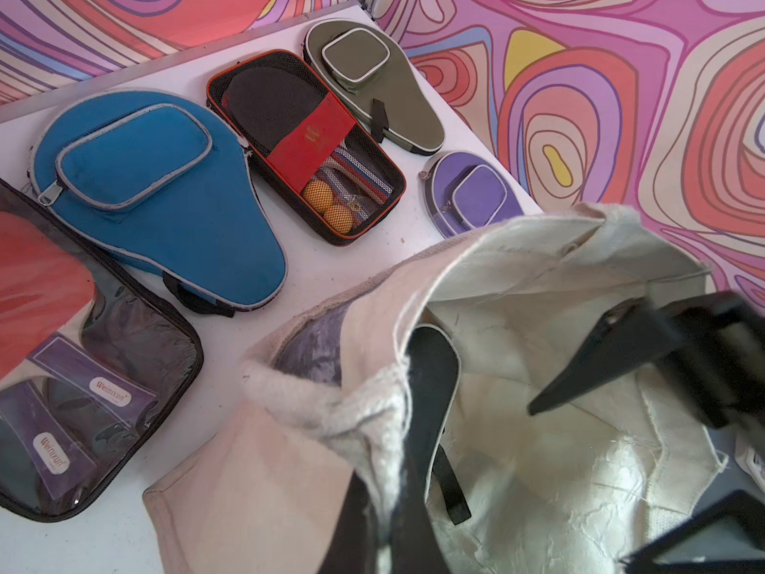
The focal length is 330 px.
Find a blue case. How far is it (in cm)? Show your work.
Location: (140, 169)
Edge pixels: (126, 262), (222, 120)
Size in pixels = √((222 − 126)² + (262 − 120)²) = 171 px
True size ≈ 19.9 cm
Distance = focal length × true size ÷ size in pixels = 330 × 19.9 ÷ 171 = 38.4 cm
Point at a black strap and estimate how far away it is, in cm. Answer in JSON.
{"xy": [188, 299], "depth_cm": 35.4}
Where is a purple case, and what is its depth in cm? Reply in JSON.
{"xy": [470, 197], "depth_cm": 55.4}
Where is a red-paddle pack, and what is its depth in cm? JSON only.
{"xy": [56, 360], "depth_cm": 28.4}
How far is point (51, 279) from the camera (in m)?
0.30
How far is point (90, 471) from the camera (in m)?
0.27
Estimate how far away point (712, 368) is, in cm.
16.7
